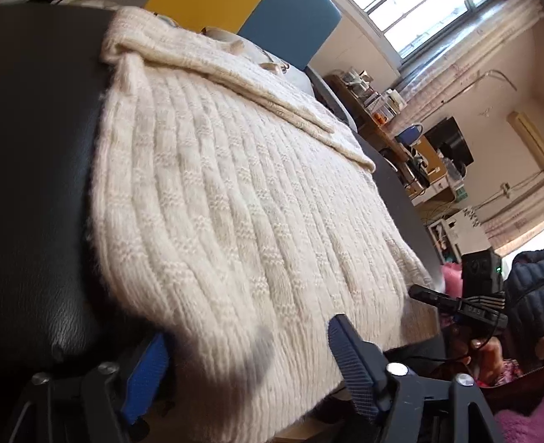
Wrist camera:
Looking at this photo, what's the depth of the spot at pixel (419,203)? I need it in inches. 93.5 in
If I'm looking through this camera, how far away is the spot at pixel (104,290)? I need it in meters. 0.096 m
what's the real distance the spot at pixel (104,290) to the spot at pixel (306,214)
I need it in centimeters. 17.3 cm
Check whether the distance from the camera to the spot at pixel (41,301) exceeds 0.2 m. No
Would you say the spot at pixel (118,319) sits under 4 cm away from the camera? No
